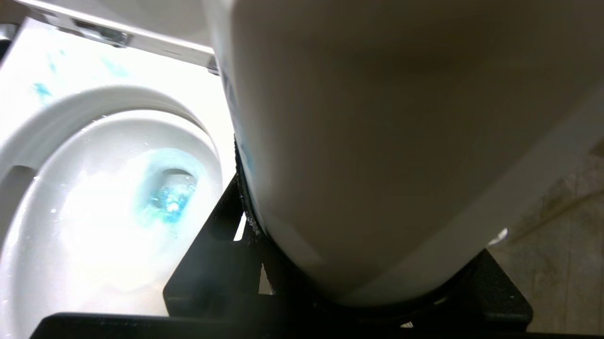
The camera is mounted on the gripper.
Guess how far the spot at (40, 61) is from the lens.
about 0.412 metres

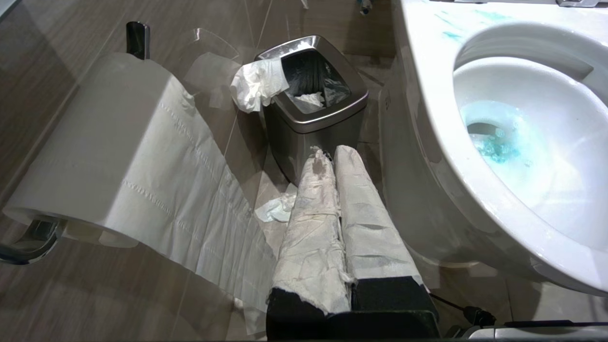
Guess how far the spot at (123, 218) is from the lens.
about 0.159 metres

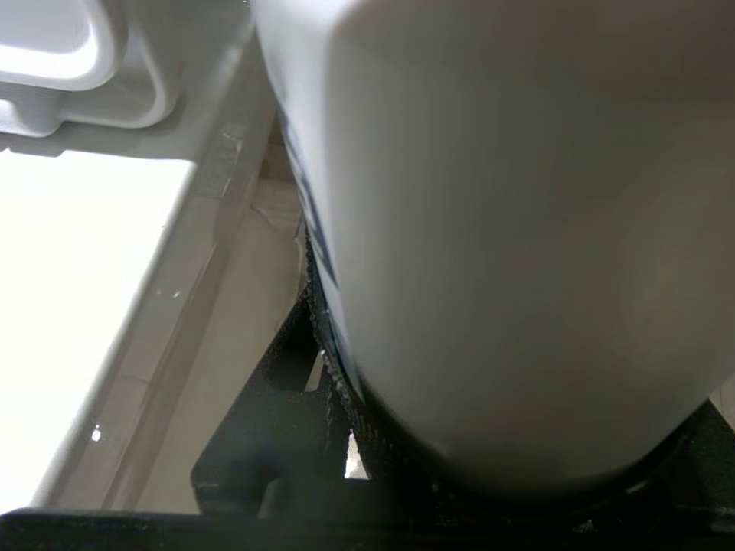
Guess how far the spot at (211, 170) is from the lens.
about 0.204 metres

